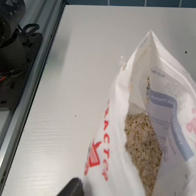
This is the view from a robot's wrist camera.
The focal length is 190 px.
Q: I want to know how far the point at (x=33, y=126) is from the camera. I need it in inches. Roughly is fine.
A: 14
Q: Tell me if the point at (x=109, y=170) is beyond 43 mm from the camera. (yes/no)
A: Yes.
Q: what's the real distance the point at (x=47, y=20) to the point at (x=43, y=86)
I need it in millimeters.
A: 214
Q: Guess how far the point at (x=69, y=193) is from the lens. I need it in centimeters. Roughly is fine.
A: 9
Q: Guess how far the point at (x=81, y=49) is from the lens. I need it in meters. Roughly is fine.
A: 0.46
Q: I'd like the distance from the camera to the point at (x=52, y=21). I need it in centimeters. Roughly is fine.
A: 53
